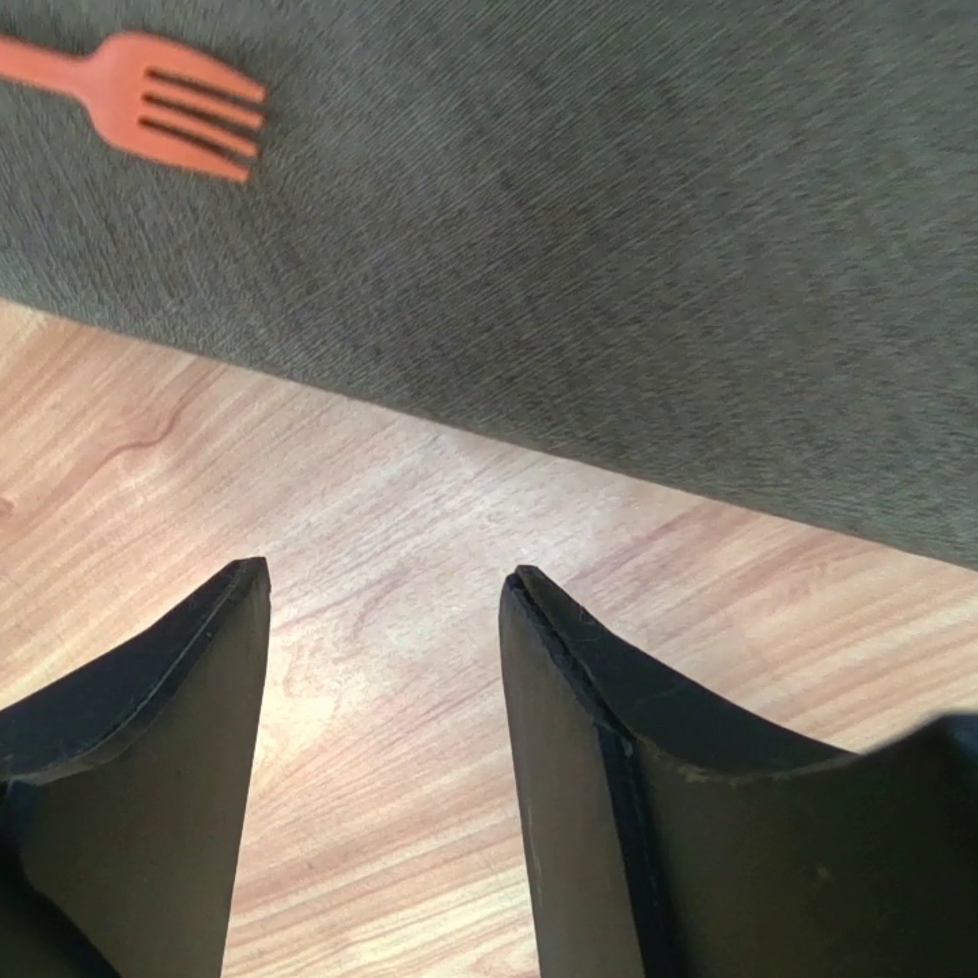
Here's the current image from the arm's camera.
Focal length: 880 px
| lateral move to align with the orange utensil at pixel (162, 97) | Left by 4.6 cm. |
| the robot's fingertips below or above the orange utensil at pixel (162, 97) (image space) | Below. |
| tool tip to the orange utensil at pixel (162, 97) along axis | 9.5 cm. |
